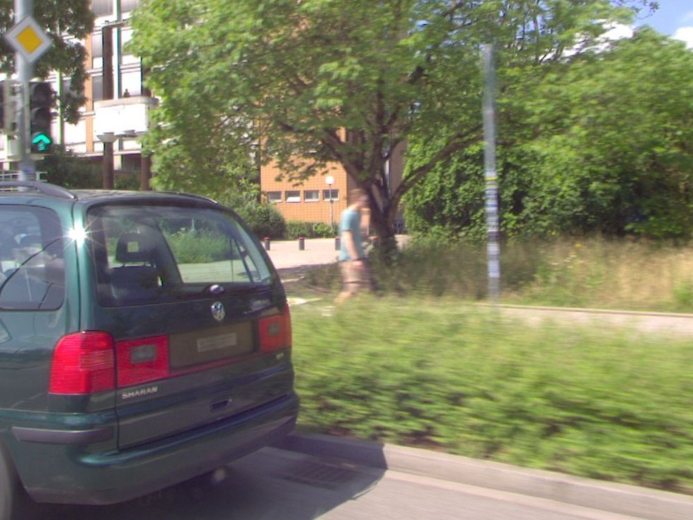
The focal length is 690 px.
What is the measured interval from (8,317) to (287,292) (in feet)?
4.32

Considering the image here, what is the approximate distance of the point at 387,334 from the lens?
553cm

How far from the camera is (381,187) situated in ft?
53.6

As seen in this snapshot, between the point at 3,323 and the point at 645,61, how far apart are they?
1133cm

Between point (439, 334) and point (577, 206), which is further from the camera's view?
point (577, 206)

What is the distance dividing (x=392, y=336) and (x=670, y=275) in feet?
22.0

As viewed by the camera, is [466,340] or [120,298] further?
[466,340]

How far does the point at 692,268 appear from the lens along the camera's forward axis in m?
10.4

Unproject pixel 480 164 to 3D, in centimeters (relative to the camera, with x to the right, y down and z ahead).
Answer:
(424, -292, 2214)

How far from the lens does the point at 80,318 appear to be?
2.90m

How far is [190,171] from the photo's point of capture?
13388 mm

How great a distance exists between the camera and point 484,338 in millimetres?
5152

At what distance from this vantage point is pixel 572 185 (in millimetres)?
19659

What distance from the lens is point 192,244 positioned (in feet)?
14.9

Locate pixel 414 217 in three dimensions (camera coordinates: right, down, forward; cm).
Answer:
(236, -144, 2442)

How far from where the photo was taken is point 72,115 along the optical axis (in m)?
43.9

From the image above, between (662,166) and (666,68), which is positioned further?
(662,166)

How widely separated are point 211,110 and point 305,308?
328 inches

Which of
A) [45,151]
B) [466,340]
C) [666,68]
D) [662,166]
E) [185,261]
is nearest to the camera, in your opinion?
[185,261]

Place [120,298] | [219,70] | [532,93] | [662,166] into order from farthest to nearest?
[662,166]
[532,93]
[219,70]
[120,298]

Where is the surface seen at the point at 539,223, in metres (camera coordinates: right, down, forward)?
(5.56, -1.03, 20.30)

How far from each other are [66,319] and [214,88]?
786 cm

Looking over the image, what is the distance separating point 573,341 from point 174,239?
117 inches
